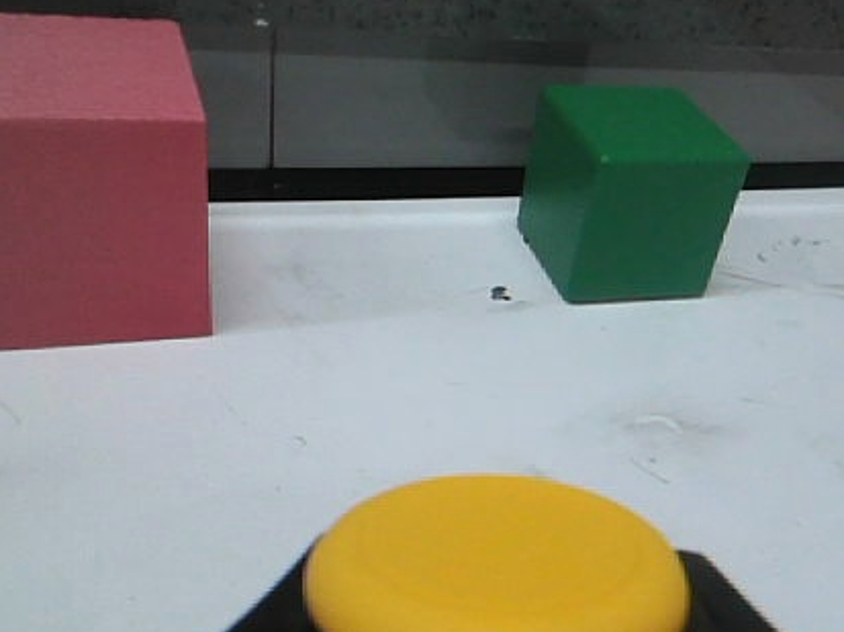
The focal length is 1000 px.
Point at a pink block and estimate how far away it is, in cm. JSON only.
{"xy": [54, 125], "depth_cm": 21.5}
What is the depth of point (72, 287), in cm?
23.9
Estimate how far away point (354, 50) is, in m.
0.302
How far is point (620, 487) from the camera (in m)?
0.241
